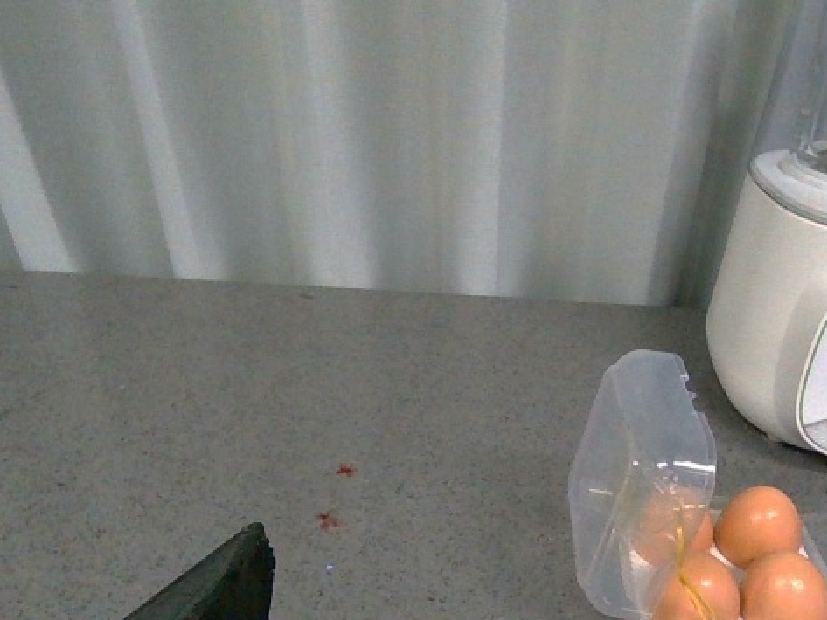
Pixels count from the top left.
Q1. What planar move lines the claw up with the egg near (784, 589), no forward motion?
A. left 12.1 cm; up 15.7 cm
B. right 12.1 cm; up 15.7 cm
C. left 12.1 cm; down 15.7 cm
D. right 12.1 cm; down 15.7 cm
A1. D. right 12.1 cm; down 15.7 cm

Q2. How far to go forward till I'm level with the egg near (784, 589)?
A. 25.2 cm
B. 14.9 cm
C. 72.5 cm
D. 42.8 cm
A2. B. 14.9 cm

